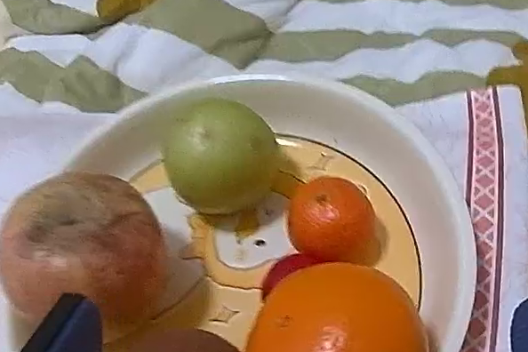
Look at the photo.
To get to the green fruit located at (219,155), must the big apple move right or left in the picture?
right
Determine if the cream plate located at (435,190) sits right or left of the small mandarin in the picture.
right
Which vertical direction in the frame gets the big apple over to the green fruit located at (219,155)?
up
I need the image direction: is the green fruit located at (219,155) up or down from the small mandarin in this shot?
up
Considering only the image's vertical axis, to reach the big apple, which way does the cream plate located at (435,190) need to move?
down
The gripper's maximum opening is 24 mm. Is the green fruit located at (219,155) narrow enough to go between the fingers?
no
